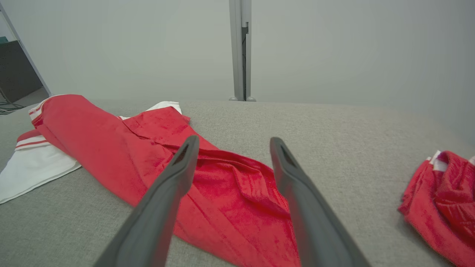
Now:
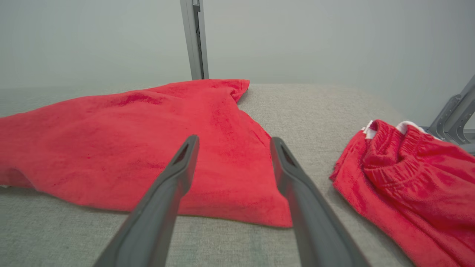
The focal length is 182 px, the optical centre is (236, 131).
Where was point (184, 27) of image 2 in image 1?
[232, 47]
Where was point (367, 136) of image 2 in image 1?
[435, 167]
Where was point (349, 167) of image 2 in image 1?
[421, 200]
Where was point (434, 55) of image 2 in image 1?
out of view
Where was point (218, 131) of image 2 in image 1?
hidden
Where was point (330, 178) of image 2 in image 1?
[399, 209]
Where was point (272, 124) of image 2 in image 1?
[330, 148]
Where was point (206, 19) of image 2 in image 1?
[253, 40]
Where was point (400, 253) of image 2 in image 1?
out of view
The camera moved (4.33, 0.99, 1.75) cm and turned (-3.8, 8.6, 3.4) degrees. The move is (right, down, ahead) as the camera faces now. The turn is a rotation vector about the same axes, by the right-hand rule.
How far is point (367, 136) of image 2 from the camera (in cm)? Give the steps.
In image 1: (435, 167)
Lens distortion: too large to triangulate
Estimated depth ~ 22.7 cm
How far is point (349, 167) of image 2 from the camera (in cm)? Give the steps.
In image 1: (421, 200)
Lens distortion: too large to triangulate
Estimated depth ~ 17.7 cm
